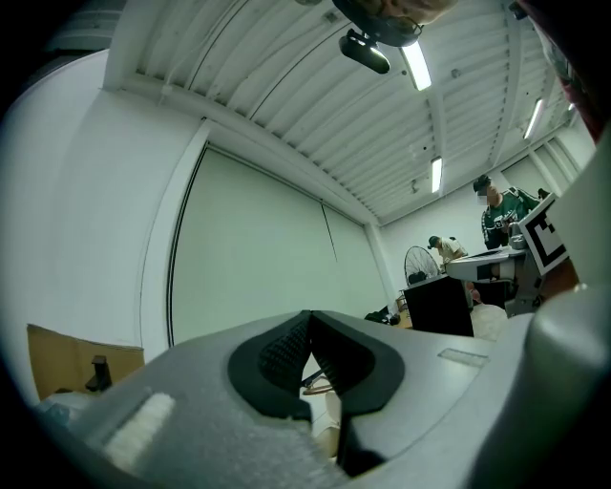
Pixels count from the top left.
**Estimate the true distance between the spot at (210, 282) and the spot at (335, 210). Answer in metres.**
2.212

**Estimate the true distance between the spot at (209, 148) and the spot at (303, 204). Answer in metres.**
1.214

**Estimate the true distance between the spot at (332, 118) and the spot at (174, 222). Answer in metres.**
1.774

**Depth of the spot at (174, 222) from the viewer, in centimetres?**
58.7

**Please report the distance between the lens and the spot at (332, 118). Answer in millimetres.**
1315

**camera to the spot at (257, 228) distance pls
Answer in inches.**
45.6

